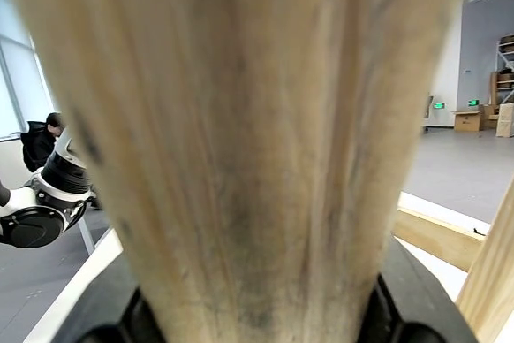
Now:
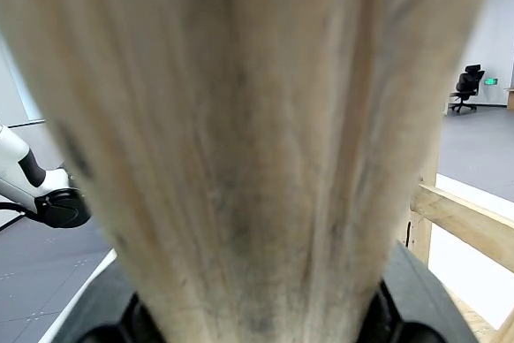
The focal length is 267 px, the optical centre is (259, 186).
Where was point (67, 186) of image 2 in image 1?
[34, 204]
